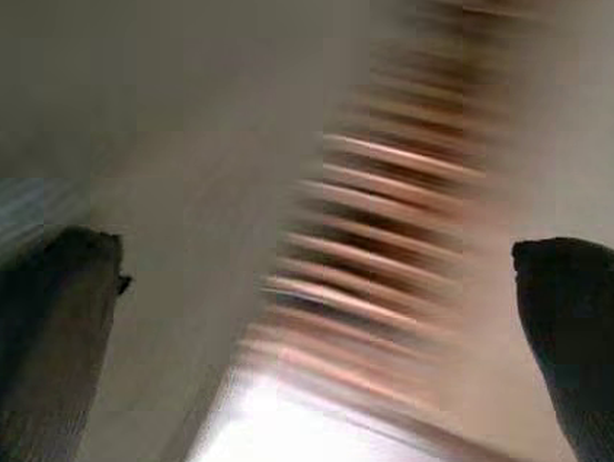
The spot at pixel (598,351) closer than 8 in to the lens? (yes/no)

yes

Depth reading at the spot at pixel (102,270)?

around 3 in

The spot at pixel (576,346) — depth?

around 3 in

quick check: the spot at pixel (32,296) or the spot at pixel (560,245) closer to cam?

the spot at pixel (32,296)

